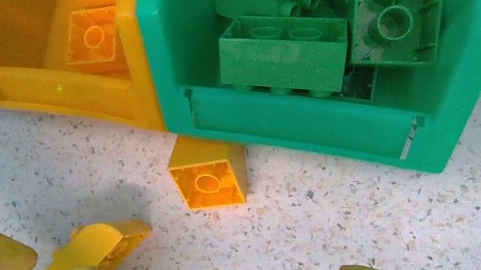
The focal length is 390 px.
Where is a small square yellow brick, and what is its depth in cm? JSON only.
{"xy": [209, 180], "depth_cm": 19.6}
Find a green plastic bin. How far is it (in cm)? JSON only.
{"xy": [311, 122], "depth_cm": 16.1}
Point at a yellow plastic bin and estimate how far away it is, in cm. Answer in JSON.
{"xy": [41, 87], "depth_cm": 20.6}
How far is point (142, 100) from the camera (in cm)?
18.2
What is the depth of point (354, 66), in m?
0.171
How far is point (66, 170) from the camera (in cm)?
24.6
